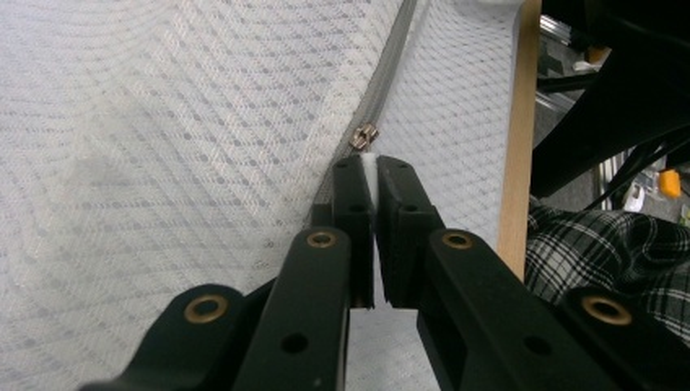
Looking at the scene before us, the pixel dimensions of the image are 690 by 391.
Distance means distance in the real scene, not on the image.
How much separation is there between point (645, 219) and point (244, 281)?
0.356 m

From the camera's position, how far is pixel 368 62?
0.179 meters

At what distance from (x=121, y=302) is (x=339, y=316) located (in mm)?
96

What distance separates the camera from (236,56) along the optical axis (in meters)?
0.162

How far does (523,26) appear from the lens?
0.836 ft

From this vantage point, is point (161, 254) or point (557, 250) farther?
point (557, 250)

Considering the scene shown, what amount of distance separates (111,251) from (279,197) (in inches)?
2.45

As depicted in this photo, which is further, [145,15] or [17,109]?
[145,15]

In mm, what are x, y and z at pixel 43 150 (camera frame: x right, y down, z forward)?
(-107, -16, 124)

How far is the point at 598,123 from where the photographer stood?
0.349 m

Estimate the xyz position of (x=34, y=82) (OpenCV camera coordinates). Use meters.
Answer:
(-0.117, -0.043, 0.132)

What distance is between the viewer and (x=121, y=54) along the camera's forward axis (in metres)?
0.147

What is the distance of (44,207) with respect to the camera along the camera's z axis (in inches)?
4.67

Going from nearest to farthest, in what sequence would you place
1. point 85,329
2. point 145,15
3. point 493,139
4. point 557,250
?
point 85,329
point 145,15
point 493,139
point 557,250

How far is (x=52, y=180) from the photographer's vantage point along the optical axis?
0.400ft

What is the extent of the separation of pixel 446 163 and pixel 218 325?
150mm

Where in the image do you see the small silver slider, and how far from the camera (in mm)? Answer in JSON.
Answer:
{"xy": [363, 136], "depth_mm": 166}

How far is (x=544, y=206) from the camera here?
340mm
